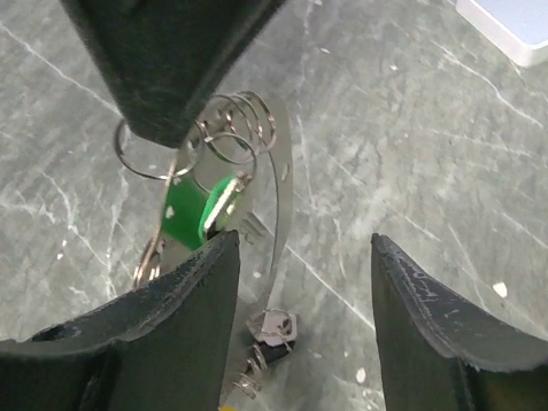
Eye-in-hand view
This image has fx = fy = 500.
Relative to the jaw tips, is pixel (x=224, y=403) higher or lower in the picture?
lower
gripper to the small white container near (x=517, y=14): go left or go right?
right
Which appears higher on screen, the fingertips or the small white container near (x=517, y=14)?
the small white container near (x=517, y=14)
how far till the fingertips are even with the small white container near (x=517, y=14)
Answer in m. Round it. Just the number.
0.32
